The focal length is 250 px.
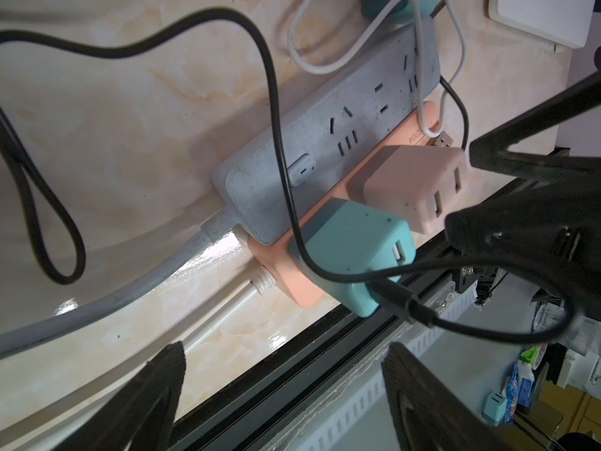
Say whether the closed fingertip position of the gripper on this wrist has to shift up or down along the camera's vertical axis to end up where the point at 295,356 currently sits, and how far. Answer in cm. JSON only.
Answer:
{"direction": "down", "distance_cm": 4.7}

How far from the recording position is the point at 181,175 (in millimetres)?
121

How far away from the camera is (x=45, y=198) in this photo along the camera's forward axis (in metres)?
0.092

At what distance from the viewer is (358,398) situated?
26.2 centimetres

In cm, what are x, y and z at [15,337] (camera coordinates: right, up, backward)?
(-11.5, -4.2, -9.3)

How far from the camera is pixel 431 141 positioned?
192 mm

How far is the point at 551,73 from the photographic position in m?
0.391

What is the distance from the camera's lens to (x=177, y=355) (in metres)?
0.090

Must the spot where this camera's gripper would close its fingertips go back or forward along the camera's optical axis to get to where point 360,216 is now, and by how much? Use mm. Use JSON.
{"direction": "forward", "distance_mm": 24}

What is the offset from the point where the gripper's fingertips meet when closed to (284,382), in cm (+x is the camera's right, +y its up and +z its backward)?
(-0.5, -6.7, -10.3)

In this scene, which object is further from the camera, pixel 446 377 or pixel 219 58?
pixel 446 377

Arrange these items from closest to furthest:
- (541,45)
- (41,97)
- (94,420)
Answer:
1. (94,420)
2. (41,97)
3. (541,45)

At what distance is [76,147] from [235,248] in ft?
0.282

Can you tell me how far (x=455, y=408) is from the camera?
68 mm

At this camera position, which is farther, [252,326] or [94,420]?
[252,326]

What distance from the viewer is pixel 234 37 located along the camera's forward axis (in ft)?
0.401

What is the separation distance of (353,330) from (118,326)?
18.7 cm

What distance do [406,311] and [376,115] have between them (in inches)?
4.37

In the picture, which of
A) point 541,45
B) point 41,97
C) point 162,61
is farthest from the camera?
point 541,45

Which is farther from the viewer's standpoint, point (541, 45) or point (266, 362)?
point (541, 45)

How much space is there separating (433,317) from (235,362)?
13.0 centimetres

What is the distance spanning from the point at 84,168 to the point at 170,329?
8.7cm

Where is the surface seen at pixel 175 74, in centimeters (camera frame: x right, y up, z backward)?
(-5.8, 6.5, -11.0)

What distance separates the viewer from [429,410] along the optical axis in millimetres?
71

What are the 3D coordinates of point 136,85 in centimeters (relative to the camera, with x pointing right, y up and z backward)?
(-7.2, 5.7, -10.2)

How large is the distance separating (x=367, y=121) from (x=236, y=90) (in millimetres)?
78

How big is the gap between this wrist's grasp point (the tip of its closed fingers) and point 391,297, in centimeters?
4.7
